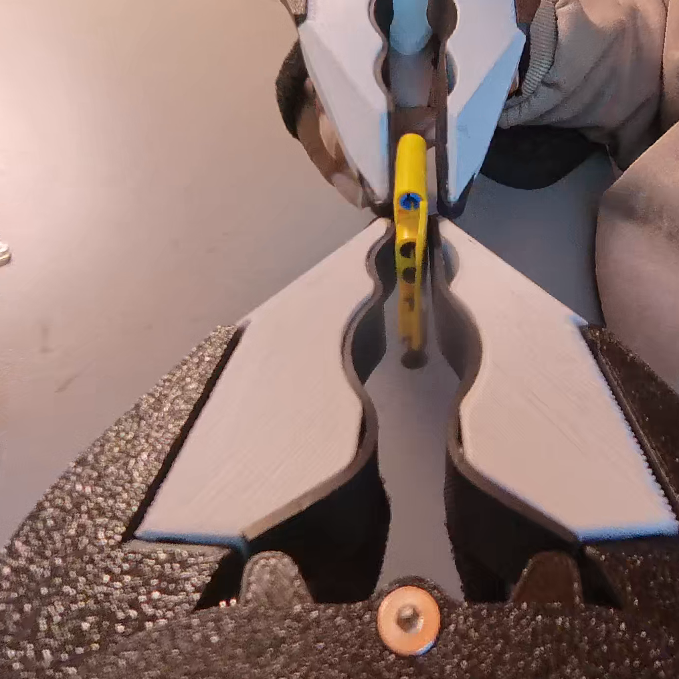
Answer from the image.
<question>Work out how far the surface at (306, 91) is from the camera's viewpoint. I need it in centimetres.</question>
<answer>19.6 centimetres</answer>
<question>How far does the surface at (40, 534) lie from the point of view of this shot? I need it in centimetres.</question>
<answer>7.3 centimetres</answer>
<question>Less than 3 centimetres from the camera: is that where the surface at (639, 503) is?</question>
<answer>no</answer>
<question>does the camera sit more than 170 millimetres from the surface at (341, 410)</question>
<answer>no</answer>
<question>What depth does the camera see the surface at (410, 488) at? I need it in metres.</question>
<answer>0.203 metres</answer>
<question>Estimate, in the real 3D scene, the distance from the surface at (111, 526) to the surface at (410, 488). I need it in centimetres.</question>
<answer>14.5 centimetres</answer>
